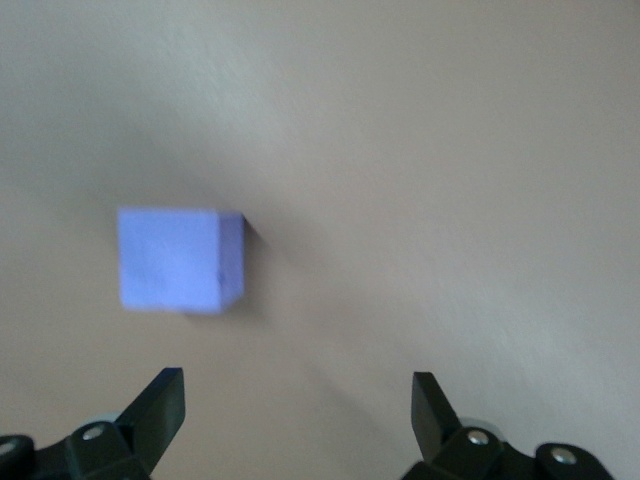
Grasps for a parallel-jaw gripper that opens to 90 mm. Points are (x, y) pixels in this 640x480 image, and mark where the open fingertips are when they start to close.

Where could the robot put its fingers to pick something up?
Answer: [[191, 318], [204, 191]]

